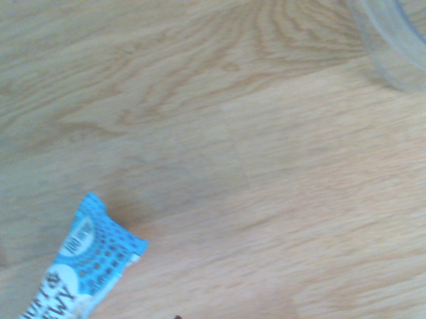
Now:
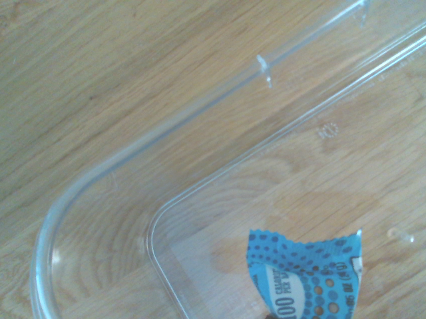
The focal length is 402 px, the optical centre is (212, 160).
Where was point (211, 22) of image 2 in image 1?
out of view
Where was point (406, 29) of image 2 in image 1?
out of view
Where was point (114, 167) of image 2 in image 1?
out of view
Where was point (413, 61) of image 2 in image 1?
out of view
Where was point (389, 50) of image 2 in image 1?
out of view
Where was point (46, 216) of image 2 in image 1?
out of view
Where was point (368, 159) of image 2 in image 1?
out of view
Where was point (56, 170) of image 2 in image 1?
out of view
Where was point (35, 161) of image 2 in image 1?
out of view
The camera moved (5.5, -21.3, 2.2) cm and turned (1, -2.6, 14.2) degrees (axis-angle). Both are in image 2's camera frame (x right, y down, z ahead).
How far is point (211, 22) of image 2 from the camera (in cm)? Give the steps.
In image 1: out of view, so can't triangulate
Estimated depth ≈ 22.5 cm
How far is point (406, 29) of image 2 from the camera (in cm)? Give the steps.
In image 1: out of view, so can't triangulate
Estimated depth ≈ 21.2 cm
